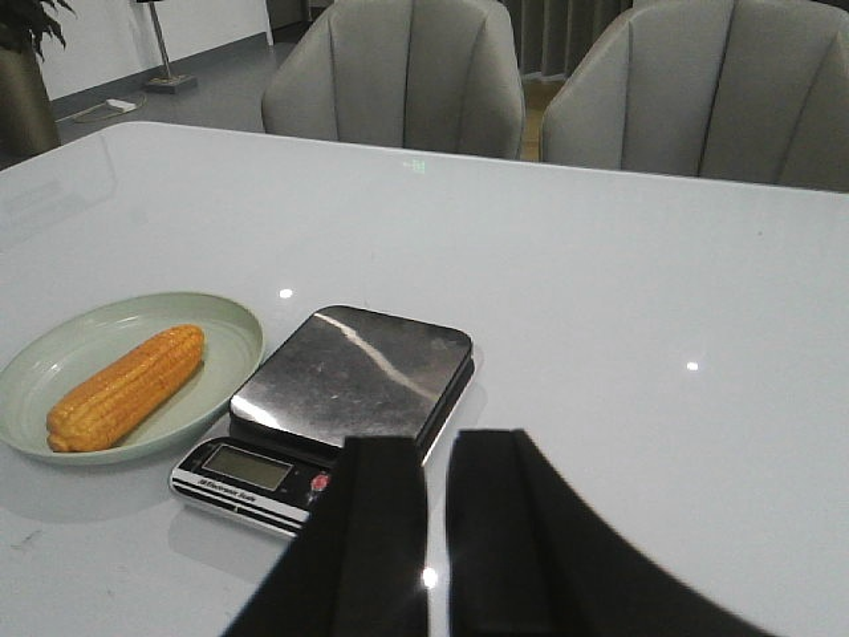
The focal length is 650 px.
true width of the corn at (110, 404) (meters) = 0.05
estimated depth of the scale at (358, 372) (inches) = 18
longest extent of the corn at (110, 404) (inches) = 5
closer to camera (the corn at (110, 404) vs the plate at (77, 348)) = corn
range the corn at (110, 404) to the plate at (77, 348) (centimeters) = 13
